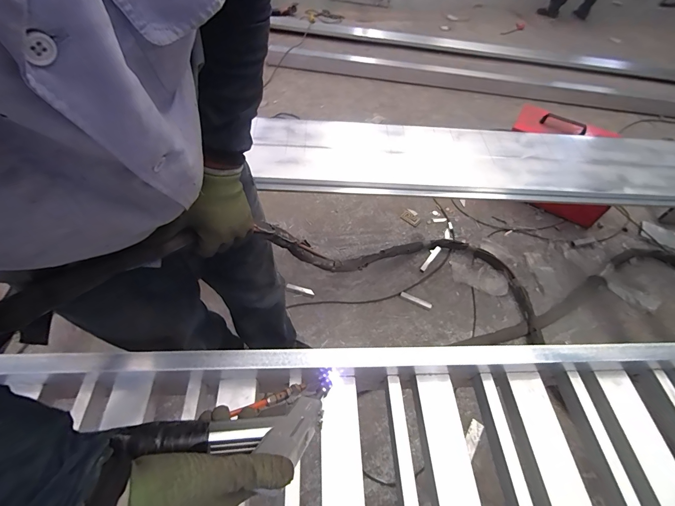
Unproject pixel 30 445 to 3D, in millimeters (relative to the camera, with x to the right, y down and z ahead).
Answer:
(-232, 146, 247)

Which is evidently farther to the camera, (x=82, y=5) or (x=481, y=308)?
(x=481, y=308)

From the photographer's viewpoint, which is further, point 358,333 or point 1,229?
point 358,333

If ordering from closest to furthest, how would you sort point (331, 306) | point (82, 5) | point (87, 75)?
point (82, 5) < point (87, 75) < point (331, 306)

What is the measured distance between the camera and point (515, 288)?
4.429 feet

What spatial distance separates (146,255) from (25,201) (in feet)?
0.815

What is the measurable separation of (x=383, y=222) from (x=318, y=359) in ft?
3.596

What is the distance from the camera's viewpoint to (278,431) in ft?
1.209

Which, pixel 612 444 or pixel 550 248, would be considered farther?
pixel 550 248

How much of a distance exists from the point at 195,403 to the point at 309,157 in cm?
77.1

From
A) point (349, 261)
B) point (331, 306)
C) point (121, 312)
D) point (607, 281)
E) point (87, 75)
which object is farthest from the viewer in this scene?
point (607, 281)

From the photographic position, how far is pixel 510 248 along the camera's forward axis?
4.915 ft

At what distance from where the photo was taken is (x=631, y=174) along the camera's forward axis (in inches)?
41.43

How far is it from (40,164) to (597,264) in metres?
1.864

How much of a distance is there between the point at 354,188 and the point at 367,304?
53.4 centimetres

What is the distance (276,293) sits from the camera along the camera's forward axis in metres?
0.851

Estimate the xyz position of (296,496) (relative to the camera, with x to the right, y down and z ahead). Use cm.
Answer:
(-5.8, 34.3, 45.9)

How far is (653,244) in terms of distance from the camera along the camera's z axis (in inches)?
61.60

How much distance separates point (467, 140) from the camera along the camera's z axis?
3.646 ft

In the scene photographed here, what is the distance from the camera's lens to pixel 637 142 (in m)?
1.184

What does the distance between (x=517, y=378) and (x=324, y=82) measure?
7.321ft

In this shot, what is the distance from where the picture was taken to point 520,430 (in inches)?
20.79

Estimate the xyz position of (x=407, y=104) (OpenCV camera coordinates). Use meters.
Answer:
(0.462, -0.972, 2.143)
